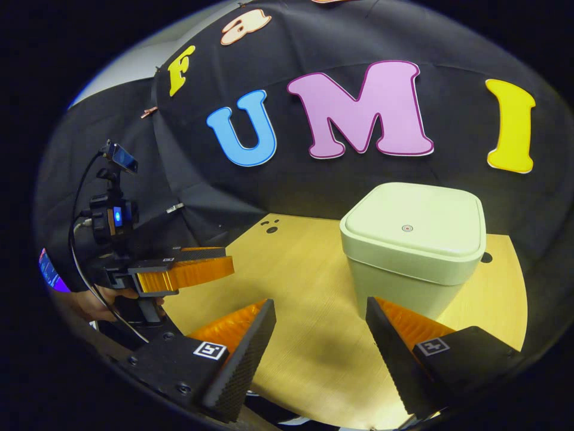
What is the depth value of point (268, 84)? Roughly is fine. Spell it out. Forty-six centimetres
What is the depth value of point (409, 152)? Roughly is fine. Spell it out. Thirty-eight centimetres
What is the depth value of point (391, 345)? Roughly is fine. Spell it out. Eight centimetres
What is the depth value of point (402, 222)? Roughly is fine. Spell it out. Twenty-one centimetres
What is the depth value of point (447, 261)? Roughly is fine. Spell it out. Fifteen centimetres
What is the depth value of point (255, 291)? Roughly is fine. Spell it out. Fifty-three centimetres
